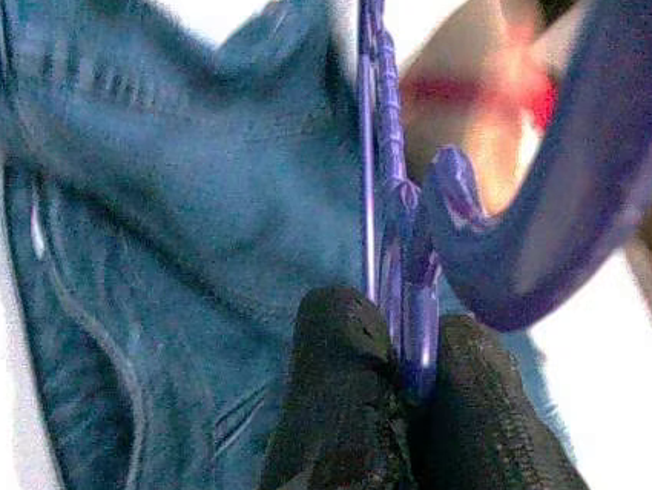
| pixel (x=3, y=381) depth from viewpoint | 220 mm. |
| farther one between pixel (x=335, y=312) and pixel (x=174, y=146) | Pixel (x=174, y=146). |
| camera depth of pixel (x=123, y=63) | 211 mm. |
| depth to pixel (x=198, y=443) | 209 mm. |
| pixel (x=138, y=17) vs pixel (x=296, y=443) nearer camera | Pixel (x=296, y=443). |
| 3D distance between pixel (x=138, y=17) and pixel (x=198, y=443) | 146 mm. |
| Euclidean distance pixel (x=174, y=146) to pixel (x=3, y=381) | 102 mm. |
